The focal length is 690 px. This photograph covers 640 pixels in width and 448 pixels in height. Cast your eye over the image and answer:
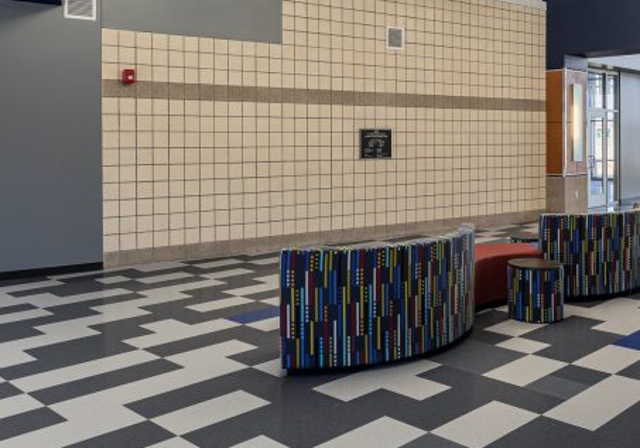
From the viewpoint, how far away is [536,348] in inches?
188

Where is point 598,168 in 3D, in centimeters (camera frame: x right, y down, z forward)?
(614, -123, 1472)

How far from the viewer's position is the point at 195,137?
8.47m

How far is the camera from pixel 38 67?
7.39 metres

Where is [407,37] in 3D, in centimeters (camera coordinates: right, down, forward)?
(137, -291, 1039)

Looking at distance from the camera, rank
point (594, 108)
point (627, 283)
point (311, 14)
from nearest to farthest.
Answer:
point (627, 283) < point (311, 14) < point (594, 108)

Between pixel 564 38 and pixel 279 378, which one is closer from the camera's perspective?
pixel 279 378

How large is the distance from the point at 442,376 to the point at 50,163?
514cm

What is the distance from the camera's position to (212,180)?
341 inches

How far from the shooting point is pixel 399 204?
10511 millimetres

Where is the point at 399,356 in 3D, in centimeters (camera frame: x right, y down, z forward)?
(52, 83, 449)

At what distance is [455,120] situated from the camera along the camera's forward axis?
11.1 metres

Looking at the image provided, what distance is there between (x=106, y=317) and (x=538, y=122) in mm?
9079

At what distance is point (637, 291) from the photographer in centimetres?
635

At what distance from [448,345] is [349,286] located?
3.29ft

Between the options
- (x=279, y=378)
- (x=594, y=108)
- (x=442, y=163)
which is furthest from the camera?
(x=594, y=108)

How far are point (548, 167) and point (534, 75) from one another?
1.73m

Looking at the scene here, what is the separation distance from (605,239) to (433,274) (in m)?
2.33

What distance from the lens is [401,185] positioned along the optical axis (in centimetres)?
1052

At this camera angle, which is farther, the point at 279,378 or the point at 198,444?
the point at 279,378

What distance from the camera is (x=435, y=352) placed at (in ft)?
15.4

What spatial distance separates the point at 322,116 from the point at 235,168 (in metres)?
1.56
